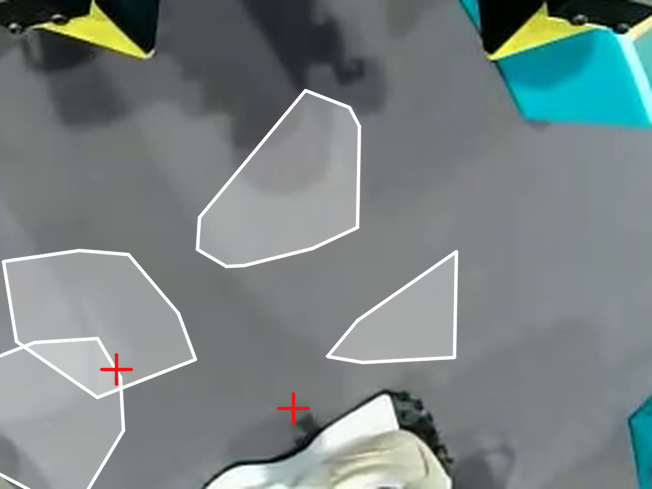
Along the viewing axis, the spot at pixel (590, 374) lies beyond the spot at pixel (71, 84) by 13.4 centimetres.
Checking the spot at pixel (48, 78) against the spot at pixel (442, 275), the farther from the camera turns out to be the spot at pixel (442, 275).
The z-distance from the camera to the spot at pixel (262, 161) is 31.6 centimetres.
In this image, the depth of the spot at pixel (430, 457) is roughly 31.8 centimetres.
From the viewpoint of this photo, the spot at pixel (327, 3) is 29.1 centimetres away.
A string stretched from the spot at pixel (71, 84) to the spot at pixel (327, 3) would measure 19.7 centimetres.
